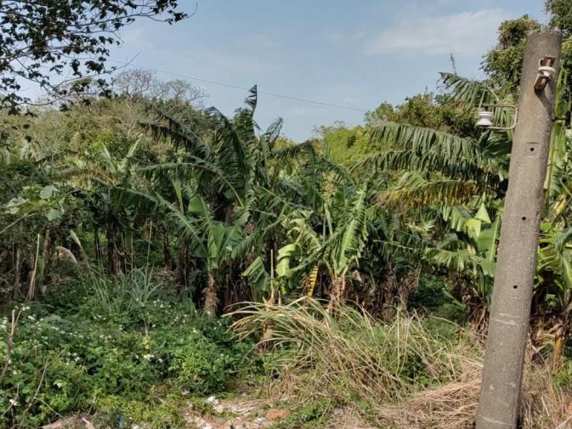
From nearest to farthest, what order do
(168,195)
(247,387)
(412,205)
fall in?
(247,387) < (412,205) < (168,195)

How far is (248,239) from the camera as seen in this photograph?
7.08 meters

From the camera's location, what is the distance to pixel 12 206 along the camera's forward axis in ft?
12.4

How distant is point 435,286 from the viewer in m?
10.6

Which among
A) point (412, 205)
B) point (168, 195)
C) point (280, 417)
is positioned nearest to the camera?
point (280, 417)

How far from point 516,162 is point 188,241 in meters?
5.23

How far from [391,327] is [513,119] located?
7.87ft

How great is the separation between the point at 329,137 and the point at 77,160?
43.4ft

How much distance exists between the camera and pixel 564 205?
6.43m

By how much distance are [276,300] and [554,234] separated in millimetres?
3280

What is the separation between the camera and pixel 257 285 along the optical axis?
7068 millimetres

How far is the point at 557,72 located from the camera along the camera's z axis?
3.92 meters

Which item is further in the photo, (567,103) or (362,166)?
(362,166)

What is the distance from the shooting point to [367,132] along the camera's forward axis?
705 cm

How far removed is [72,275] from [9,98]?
9.84 ft

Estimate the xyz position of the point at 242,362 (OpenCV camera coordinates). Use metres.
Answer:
(-0.49, 1.67, 6.19)

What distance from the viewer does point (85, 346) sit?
534 cm

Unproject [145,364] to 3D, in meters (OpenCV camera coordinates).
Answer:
(-1.39, 1.48, 5.33)

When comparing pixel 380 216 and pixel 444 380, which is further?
pixel 380 216

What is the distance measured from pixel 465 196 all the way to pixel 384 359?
98.4 inches

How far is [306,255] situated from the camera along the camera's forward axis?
718cm

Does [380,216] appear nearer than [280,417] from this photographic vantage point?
No

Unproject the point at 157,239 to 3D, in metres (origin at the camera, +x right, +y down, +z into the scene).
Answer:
(-2.44, 0.49, 10.33)
